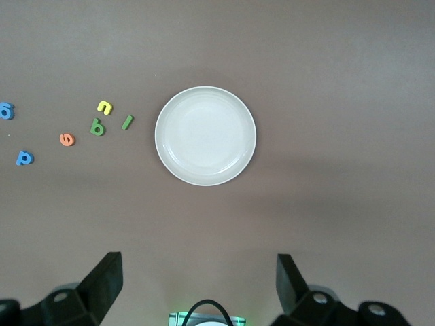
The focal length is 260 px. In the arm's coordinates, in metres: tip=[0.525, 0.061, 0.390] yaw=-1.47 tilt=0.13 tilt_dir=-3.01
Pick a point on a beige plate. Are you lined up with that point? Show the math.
Beige plate: pixel (205, 136)
Spot straight below the gripper: (211, 146)
Offset right in the picture: about -0.010 m
Offset up in the picture: about 0.022 m
Picture right, in the arm's axes = (cos(yaw), sin(yaw)) = (cos(-1.47), sin(-1.47)) = (0.101, -0.995)
Picture up, in the arm's axes = (-sin(yaw), cos(yaw)) = (0.995, 0.101)
Move = offset right * picture right + offset up * picture up = -0.010 * (0.101, -0.995) + 0.022 * (0.995, 0.101) = (0.021, 0.012) m
Goal = tip + move = (0.525, 0.061) + (0.021, 0.012) = (0.546, 0.073) m
Length of the move = sqrt(0.021^2 + 0.012^2) = 0.024 m
Lined up (within 0.02 m)? 0.024 >= 0.02, so no
